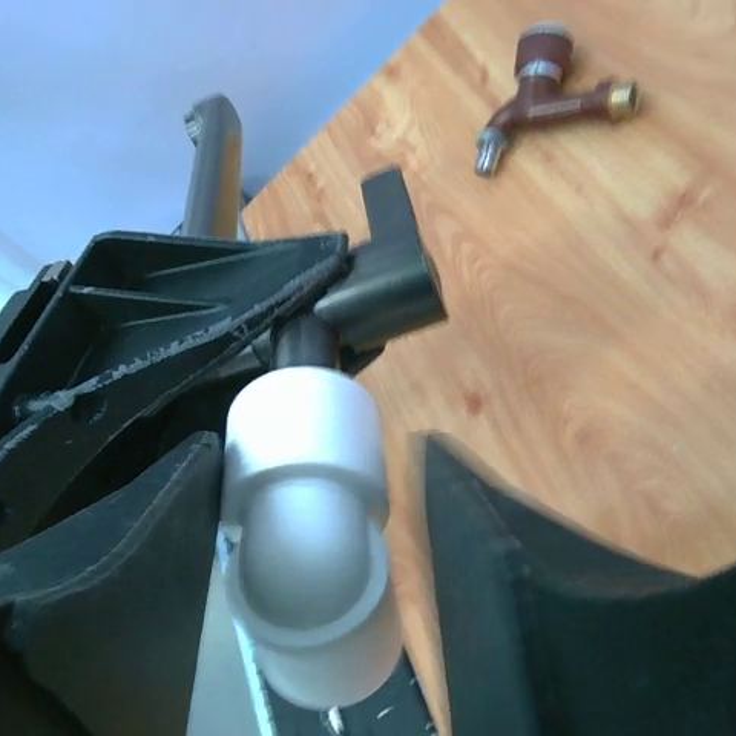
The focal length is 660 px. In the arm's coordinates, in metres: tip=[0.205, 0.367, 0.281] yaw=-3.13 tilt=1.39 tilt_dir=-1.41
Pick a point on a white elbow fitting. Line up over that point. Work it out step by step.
White elbow fitting: at (304, 491)
Spot straight below the gripper: (644, 580)
Offset right in the image ≈ 0.009 m, after correcting for the viewing angle (in raw pixels, the point is left of the landing spot)
Offset up in the image ≈ -0.014 m, after correcting for the viewing angle (in raw pixels, the point is above the landing spot)
Image right, in the arm's axes = (cos(yaw), sin(yaw)) = (cos(-3.13), sin(-3.13)) = (-1.000, -0.012)
Image up, in the arm's axes = (-sin(yaw), cos(yaw)) = (0.012, -1.000)
Move = offset right × image right + offset up × image up = 0.009 × (-1.000, -0.012) + (-0.014) × (0.012, -1.000) = (-0.009, 0.014) m
Target = tip + move = (0.205, 0.367) + (-0.009, 0.014) = (0.196, 0.381) m
Distance to move = √((-0.009)² + 0.014²) = 0.017 m
Already lined up (within 0.02 m)? 0.017 < 0.02, so yes
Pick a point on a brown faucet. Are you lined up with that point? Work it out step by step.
Brown faucet: at (538, 108)
Spot straight below the gripper: (644, 580)
Offset right in the image ≈ 0.004 m
Offset up in the image ≈ 0.308 m
Image right, in the arm's axes = (cos(yaw), sin(yaw)) = (cos(-3.13), sin(-3.13)) = (-1.000, -0.012)
Image up, in the arm's axes = (-sin(yaw), cos(yaw)) = (0.012, -1.000)
Move = offset right × image right + offset up × image up = 0.004 × (-1.000, -0.012) + 0.308 × (0.012, -1.000) = (0.000, -0.308) m
Target = tip + move = (0.205, 0.367) + (0.000, -0.308) = (0.205, 0.059) m
Distance to move = √(0.000² + (-0.308)²) = 0.308 m
Lined up (within 0.02 m)? 0.308 ≥ 0.02, so no
